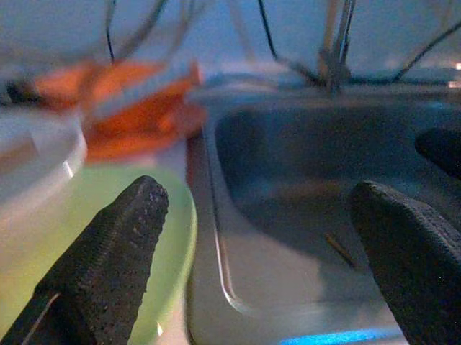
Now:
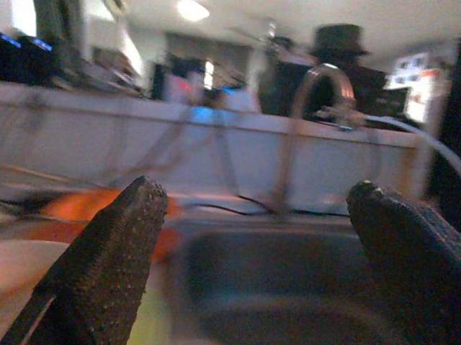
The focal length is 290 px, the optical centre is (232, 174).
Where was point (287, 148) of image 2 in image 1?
out of view
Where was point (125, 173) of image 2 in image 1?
[126, 42]
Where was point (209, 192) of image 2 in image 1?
[237, 61]
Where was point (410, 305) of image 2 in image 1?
on the gripper
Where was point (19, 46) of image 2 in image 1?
out of view
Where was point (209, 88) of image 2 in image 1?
out of view
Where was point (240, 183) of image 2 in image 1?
[276, 45]
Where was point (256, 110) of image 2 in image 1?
out of view
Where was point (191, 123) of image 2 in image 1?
out of view
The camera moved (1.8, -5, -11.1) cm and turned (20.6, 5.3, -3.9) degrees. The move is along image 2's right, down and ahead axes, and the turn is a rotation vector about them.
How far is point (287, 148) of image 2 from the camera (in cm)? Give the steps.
Match in image 1: out of view, so can't triangulate
Depth ~ 64.4 cm
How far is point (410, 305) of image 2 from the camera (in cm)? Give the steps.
Match in image 1: it moves with the camera, so can't triangulate
Depth ~ 6.8 cm
